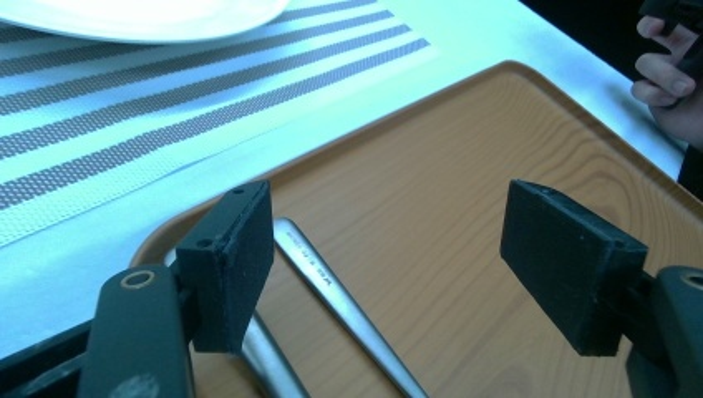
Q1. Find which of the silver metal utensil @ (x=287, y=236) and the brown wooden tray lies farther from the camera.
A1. I think the brown wooden tray.

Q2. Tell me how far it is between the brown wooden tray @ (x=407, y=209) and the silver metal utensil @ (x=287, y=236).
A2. Somewhere around 2.7 in.

